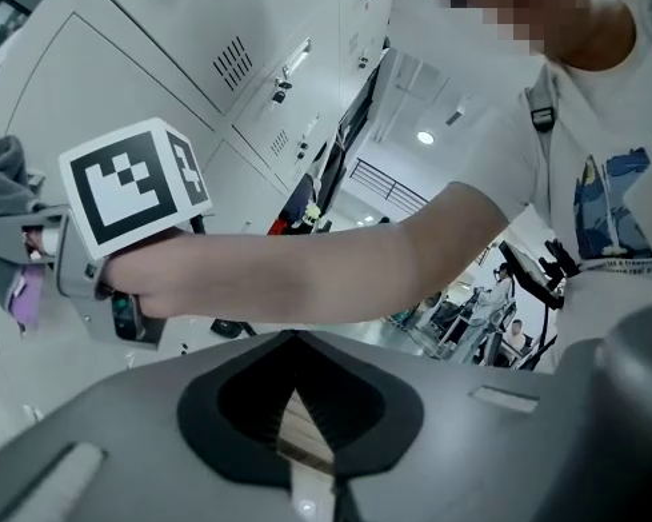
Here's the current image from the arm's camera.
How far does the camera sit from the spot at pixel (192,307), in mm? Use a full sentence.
The spot at pixel (192,307) lies at roughly 129mm from the camera.
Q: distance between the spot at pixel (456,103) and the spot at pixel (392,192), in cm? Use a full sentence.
Taking depth into account, the spot at pixel (456,103) and the spot at pixel (392,192) are 345.6cm apart.
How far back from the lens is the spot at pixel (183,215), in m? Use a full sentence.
Looking through the camera, the spot at pixel (183,215) is about 0.095m away.
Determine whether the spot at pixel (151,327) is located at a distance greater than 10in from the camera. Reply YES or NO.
NO
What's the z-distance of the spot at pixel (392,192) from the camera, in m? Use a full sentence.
From where the picture was taken, the spot at pixel (392,192) is about 6.676m away.
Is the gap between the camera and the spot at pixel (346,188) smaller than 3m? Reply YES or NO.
NO
